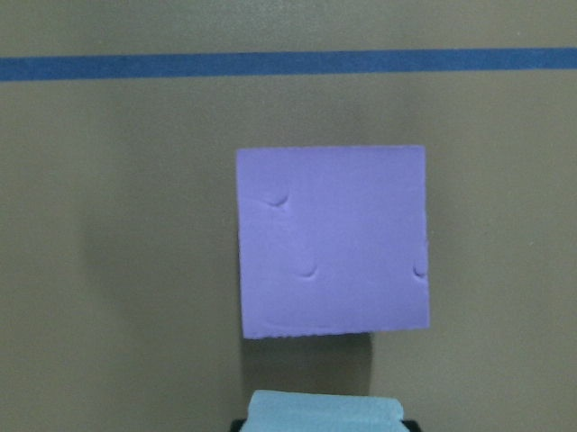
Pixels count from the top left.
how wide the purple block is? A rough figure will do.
Around 6 centimeters.
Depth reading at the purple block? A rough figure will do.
Around 13 centimeters.
